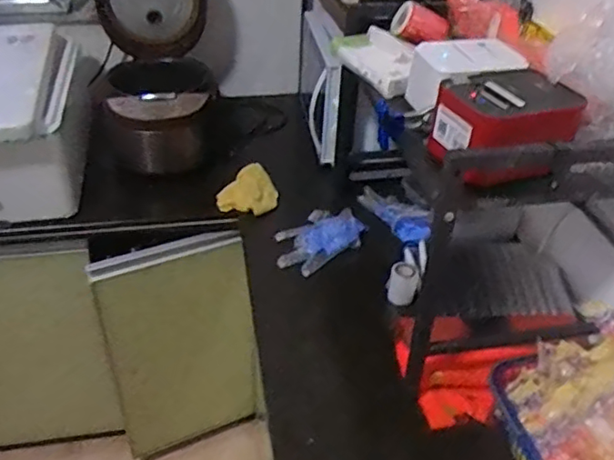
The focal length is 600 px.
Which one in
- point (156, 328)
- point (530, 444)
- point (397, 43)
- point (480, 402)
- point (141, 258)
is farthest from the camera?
point (156, 328)

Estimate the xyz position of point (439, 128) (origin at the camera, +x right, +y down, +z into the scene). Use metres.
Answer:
(0.168, -0.128, 0.757)

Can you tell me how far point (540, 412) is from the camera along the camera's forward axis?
2.588 feet

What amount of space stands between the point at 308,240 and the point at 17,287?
682 mm

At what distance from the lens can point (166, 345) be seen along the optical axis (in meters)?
1.489

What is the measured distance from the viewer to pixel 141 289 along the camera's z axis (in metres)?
1.346

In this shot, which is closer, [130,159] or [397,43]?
[397,43]

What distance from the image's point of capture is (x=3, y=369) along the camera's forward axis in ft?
4.933

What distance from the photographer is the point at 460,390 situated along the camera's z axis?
2.940 ft

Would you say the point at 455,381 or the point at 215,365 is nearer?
the point at 455,381

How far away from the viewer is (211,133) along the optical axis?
53.62 inches

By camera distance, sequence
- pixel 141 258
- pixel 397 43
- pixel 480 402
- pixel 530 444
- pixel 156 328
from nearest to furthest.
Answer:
1. pixel 530 444
2. pixel 480 402
3. pixel 397 43
4. pixel 141 258
5. pixel 156 328

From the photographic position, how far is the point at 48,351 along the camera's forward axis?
1.477m

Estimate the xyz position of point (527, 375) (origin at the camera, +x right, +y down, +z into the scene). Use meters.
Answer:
(0.312, 0.207, 0.849)

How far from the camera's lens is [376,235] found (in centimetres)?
118.3

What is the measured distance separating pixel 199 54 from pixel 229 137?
32.1 centimetres

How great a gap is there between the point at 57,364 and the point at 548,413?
1.191 meters

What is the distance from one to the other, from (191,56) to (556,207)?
0.979 m

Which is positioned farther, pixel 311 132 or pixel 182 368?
pixel 182 368

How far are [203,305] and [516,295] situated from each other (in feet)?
2.380

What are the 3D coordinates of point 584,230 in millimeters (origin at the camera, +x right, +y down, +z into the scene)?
(488, 1, 1053)

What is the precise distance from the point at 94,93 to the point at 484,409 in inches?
45.70

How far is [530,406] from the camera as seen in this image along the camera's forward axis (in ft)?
2.635
